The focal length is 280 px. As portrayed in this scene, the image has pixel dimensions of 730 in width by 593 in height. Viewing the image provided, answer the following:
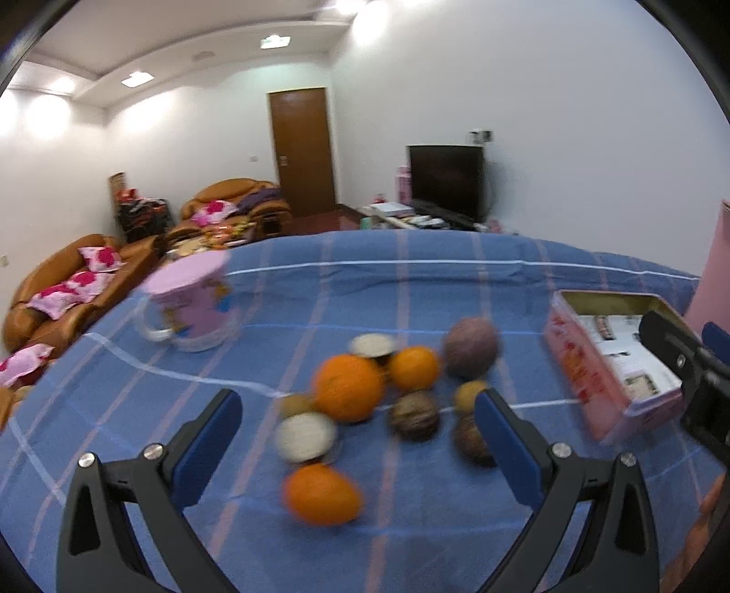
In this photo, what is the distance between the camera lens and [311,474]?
0.405 feet

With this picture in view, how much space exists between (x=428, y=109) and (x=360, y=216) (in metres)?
2.06

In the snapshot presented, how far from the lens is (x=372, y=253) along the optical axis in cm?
32.2

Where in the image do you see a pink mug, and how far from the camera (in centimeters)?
(190, 303), 23.7 centimeters

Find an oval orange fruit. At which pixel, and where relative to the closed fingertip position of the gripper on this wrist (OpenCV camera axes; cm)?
[320, 493], offset (-1.7, 5.3, -1.6)

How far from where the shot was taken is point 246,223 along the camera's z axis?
7.153 feet

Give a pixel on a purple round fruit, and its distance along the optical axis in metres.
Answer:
[470,346], 0.185 metres

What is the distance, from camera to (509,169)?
1213 millimetres

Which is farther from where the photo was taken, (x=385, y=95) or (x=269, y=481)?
(x=385, y=95)

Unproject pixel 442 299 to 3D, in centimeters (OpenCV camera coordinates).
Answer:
(9.1, -1.3, 29.0)

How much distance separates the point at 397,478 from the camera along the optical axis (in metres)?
0.14

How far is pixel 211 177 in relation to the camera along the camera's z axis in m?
3.32

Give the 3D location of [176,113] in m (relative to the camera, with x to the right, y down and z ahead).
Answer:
(-2.620, -2.879, 2.628)

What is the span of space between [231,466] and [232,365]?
0.360 feet

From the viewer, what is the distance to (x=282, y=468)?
0.15 meters

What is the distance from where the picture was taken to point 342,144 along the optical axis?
3.56m

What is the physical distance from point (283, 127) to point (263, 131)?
298mm

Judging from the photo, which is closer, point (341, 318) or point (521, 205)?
point (341, 318)

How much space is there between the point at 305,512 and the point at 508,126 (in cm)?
169.9

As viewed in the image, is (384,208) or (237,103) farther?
(237,103)
